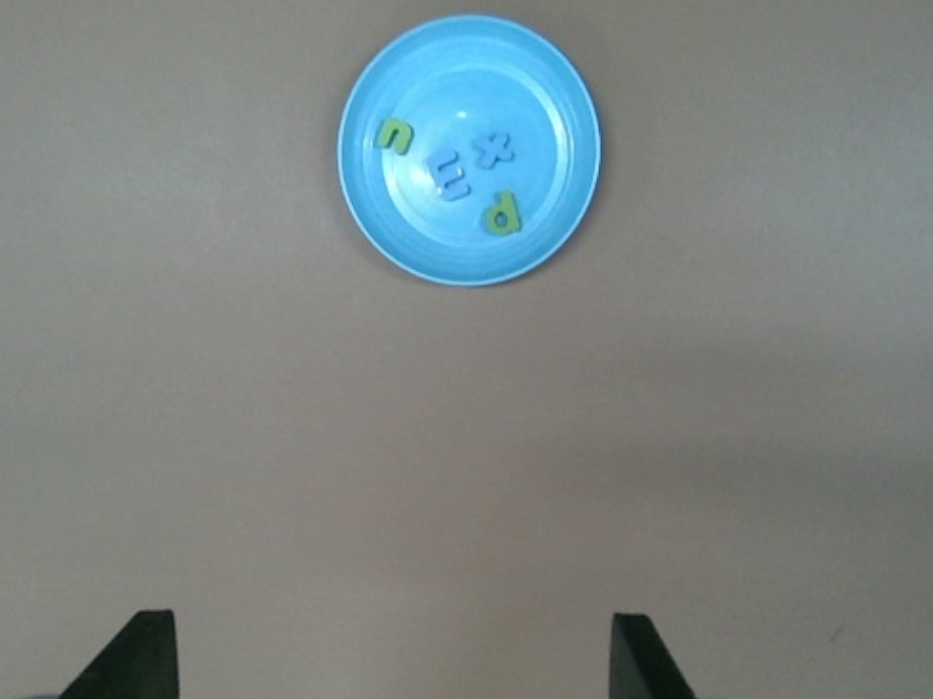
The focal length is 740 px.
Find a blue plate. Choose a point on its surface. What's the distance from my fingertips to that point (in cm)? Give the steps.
Where the fingertips would meet: pixel (393, 655), depth ≈ 16.4 cm
Blue plate: pixel (557, 94), depth ≈ 55.7 cm
Forward = object depth - fingertip depth = 55.7 - 16.4 = 39.3 cm
Right of the fingertips ≈ 10.0 cm
Down from the fingertips ≈ -27.7 cm
Distance = √(forward² + right² + down²) = √(39.3² + 10.0² + (-27.7)²) = 49.1 cm
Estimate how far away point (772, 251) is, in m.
0.581
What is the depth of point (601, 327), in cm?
59.9
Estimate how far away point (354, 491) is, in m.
0.634
